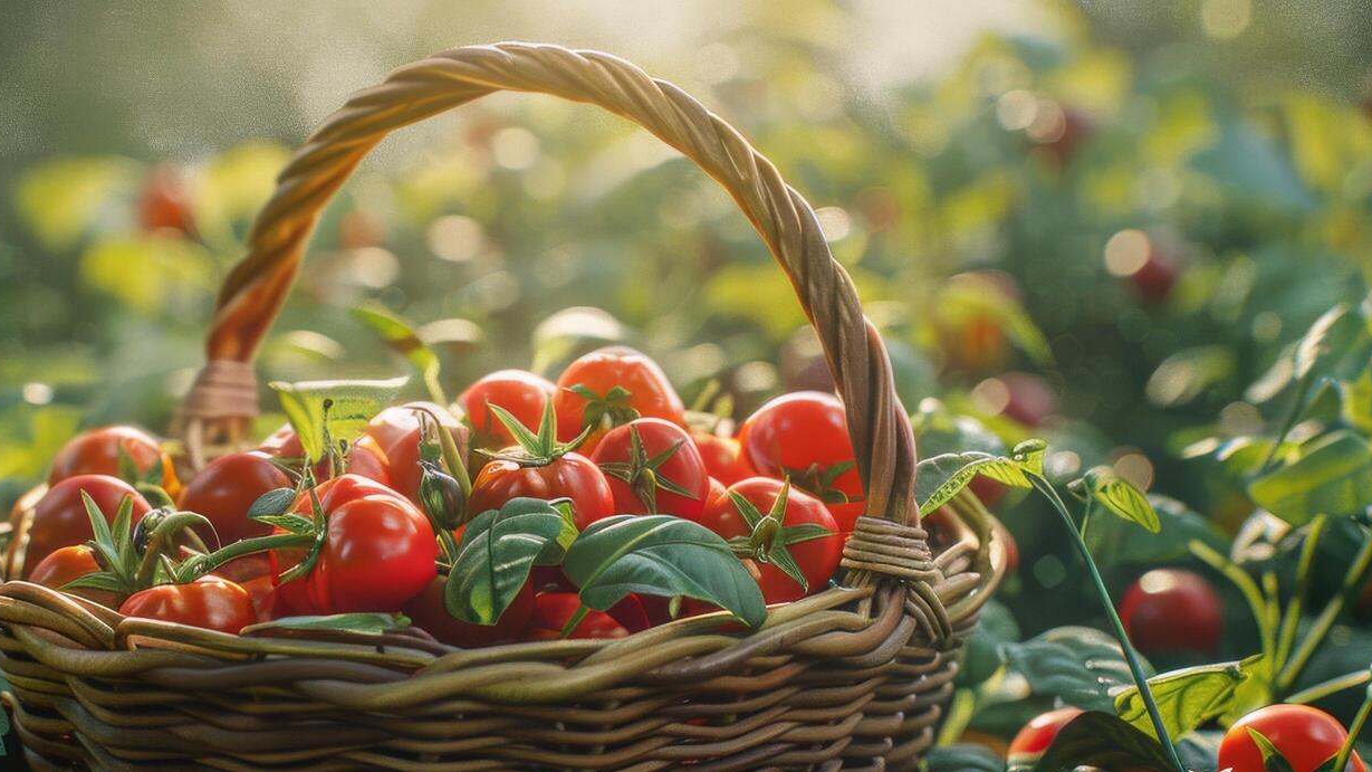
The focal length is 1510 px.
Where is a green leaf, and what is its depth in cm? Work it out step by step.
Location: (660, 564)
Edges: (566, 550), (756, 582)
Size in pixels = sqrt((756 - 566)^2 + (582 - 550)^2) = 193 px
Physical size ≈ 6.2 cm
Distance from the camera = focal length * physical size / size in pixels = 1510 * 6.2 / 193 = 48.5 cm
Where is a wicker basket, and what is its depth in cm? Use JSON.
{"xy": [501, 727], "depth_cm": 48.7}
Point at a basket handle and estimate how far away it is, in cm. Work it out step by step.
Location: (658, 116)
Edges: (279, 178), (878, 336)
Size in pixels = sqrt((878 - 279)^2 + (336 - 178)^2) = 619 px
Physical size ≈ 22.9 cm
Distance from the camera = focal length * physical size / size in pixels = 1510 * 22.9 / 619 = 55.9 cm
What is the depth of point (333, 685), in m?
0.470
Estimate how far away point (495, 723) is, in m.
0.485
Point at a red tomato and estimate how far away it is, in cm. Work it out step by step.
Location: (361, 552)
Edges: (279, 599), (422, 513)
Size in pixels = sqrt((422 - 279)^2 + (599 - 513)^2) = 167 px
Physical size ≈ 5.7 cm
Distance from the camera = focal length * physical size / size in pixels = 1510 * 5.7 / 167 = 51.5 cm
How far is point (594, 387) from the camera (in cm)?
62.3
